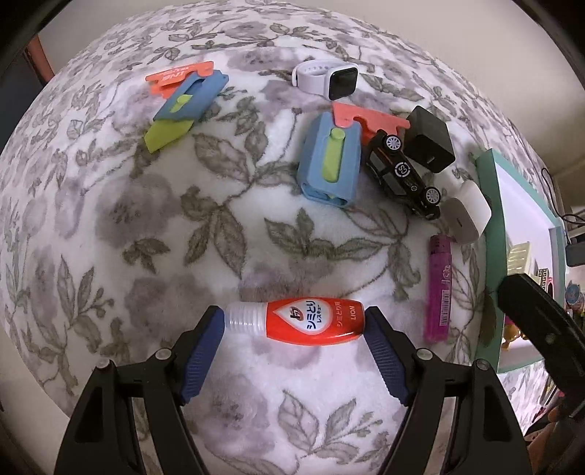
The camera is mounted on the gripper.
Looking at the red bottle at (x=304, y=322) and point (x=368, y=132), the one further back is point (x=368, y=132).
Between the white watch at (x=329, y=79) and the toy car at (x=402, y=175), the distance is 10.1 cm.
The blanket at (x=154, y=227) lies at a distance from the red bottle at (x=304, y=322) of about 11.1 cm.
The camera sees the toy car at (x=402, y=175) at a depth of 12.8 cm.
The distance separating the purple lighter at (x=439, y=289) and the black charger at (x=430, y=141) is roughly 11.5 cm.
